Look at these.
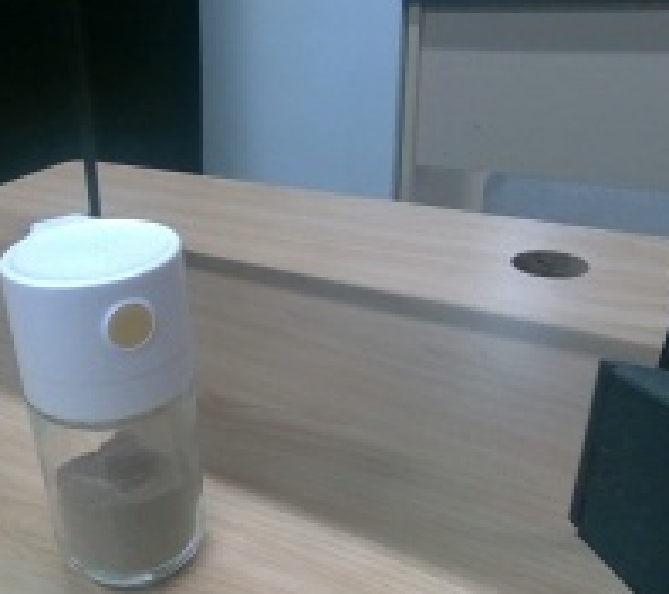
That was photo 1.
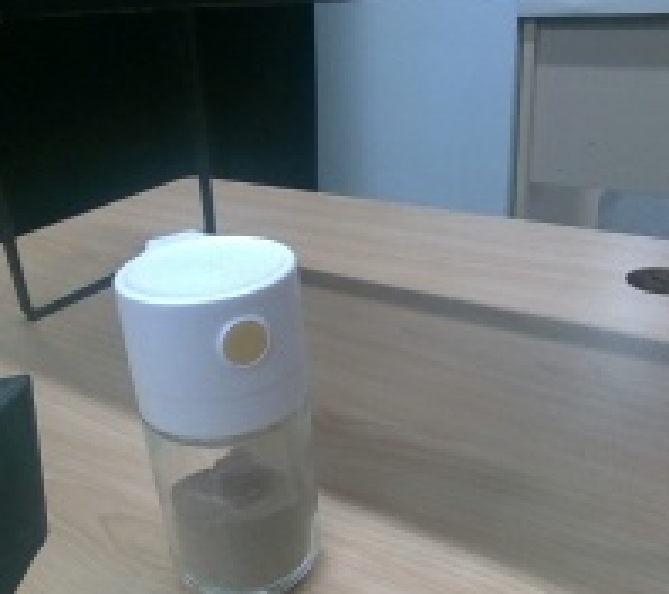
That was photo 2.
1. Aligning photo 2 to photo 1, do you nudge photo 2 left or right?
Left
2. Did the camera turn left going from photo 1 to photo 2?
Yes
